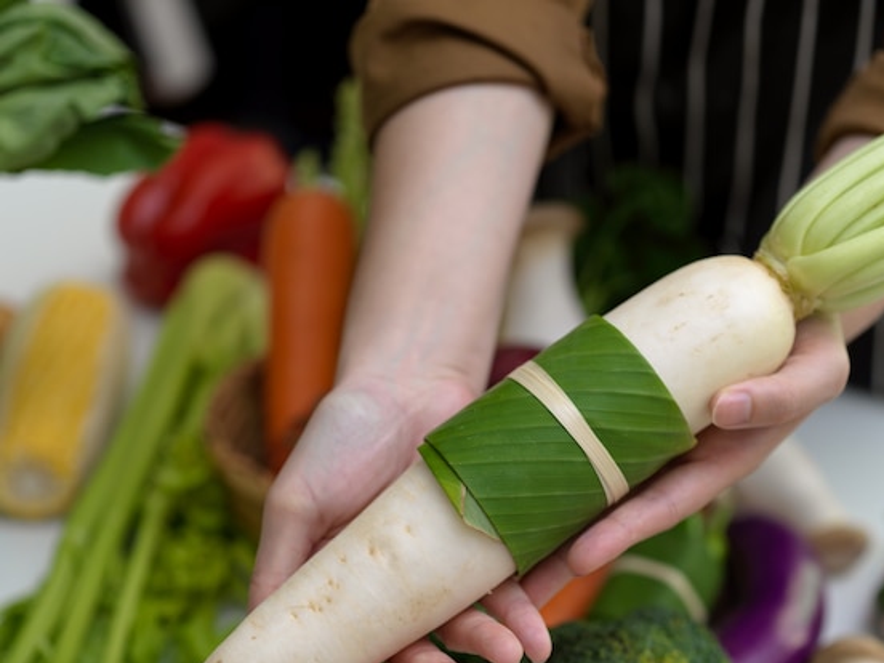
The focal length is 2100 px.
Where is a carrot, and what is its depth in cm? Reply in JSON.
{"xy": [305, 301], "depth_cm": 107.0}
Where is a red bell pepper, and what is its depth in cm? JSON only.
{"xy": [199, 205], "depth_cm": 118.6}
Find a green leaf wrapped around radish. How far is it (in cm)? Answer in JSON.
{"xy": [569, 442], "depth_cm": 76.6}
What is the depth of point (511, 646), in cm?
75.5
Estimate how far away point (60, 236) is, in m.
1.250
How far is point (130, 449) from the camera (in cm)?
103.4
